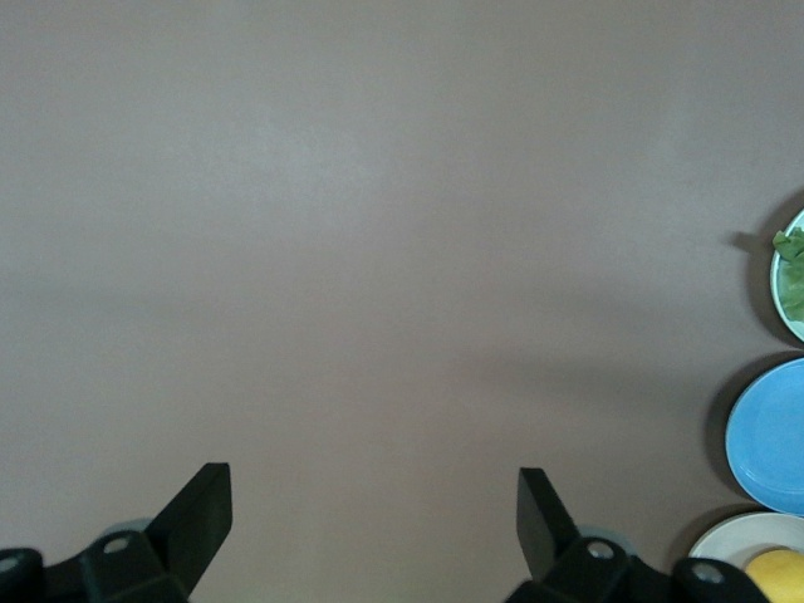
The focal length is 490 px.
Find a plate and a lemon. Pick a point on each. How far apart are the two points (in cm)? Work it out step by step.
Plate: pixel (766, 421), depth ≈ 57.2 cm
Lemon: pixel (774, 570), depth ≈ 58.4 cm
Gap in the image plane ≈ 18.3 cm
Depth gap = 58.4 − 57.2 = 1.2 cm
Distance = √(gap in the image plane² + depth gap²) = √(18.3² + 1.2²) = 18.3 cm
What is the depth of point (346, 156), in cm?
57.0
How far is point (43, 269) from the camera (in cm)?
62.3
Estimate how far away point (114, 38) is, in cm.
56.7
